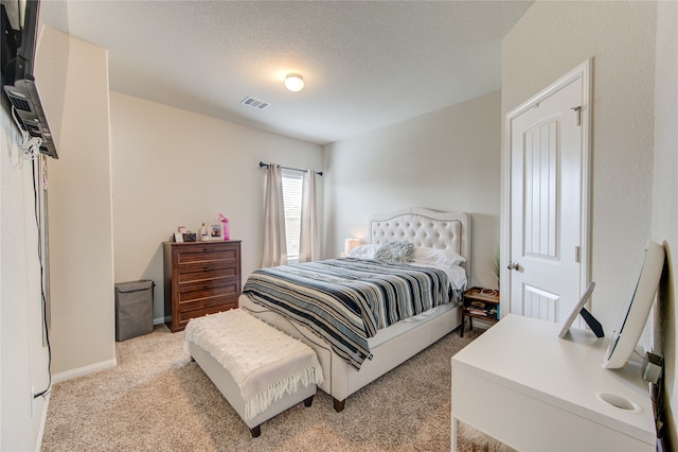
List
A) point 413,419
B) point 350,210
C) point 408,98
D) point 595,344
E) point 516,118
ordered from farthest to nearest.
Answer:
point 350,210 → point 408,98 → point 516,118 → point 413,419 → point 595,344

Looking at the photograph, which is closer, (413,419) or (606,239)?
(606,239)

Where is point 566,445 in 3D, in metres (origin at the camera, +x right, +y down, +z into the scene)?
(0.68, 0.65, 0.81)

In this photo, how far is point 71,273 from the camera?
225cm

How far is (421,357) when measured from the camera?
8.46 feet

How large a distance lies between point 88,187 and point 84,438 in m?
1.85

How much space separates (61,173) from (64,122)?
16.3 inches

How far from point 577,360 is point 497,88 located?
3070 millimetres

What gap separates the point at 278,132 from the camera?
15.0 ft

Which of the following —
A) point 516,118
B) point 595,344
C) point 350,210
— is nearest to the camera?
point 595,344

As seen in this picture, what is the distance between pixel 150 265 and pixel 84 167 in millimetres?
1560

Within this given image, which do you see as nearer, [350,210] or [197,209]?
[197,209]

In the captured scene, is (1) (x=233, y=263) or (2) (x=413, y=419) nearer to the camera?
(2) (x=413, y=419)

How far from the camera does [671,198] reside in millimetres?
863

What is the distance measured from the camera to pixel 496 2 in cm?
187

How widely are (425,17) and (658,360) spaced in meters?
2.31

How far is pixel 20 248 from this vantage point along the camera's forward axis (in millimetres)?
1222

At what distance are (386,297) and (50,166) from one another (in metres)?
2.90

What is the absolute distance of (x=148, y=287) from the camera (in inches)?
123

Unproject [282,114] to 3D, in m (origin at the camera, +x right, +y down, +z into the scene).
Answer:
(-0.79, -1.56, 3.79)

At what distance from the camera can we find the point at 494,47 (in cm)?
236

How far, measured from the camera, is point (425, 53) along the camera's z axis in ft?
8.02

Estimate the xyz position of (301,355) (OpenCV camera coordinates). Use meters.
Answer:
(-0.25, 0.87, 1.81)
